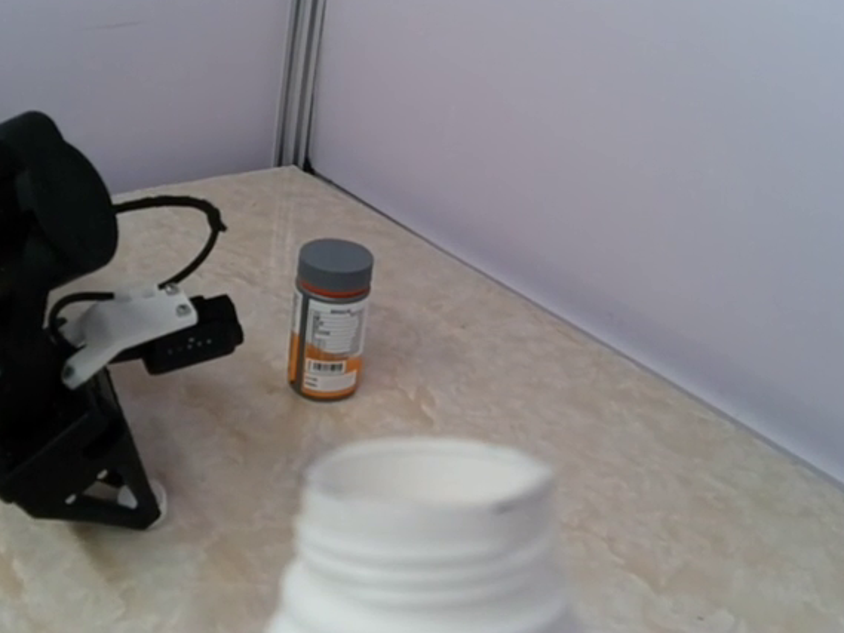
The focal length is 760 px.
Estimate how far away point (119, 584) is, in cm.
37.3
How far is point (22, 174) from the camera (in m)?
0.261
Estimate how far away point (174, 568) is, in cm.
39.1
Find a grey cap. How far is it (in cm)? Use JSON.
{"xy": [334, 266], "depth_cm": 50.0}
